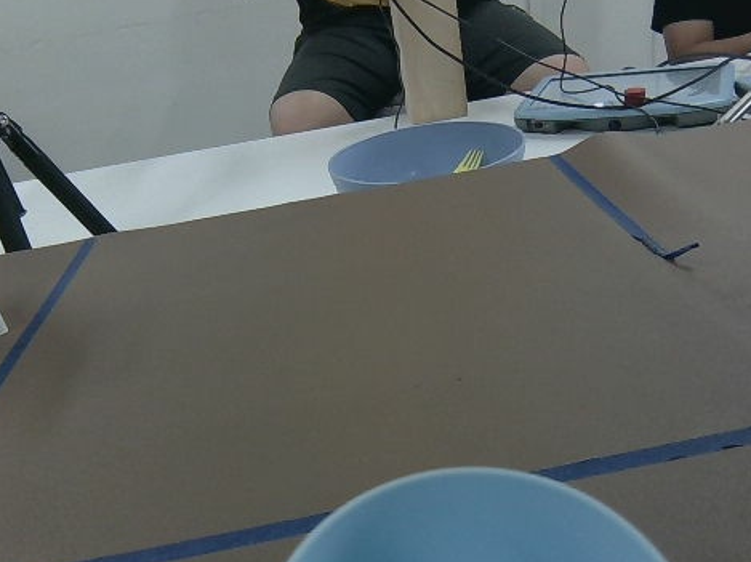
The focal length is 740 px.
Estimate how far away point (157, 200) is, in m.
1.023
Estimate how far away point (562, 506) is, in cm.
16.1
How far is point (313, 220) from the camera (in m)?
0.593
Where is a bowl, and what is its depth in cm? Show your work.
Position in the image: (413, 152)
Edge pixels: (328, 169), (519, 133)
Size in the image = √((519 - 328)² + (169 - 133)²) = 194 px
Physical size ≈ 19.5 cm
Depth = focal length × physical size / size in the image = 740 × 19.5 / 194 = 74.4 cm
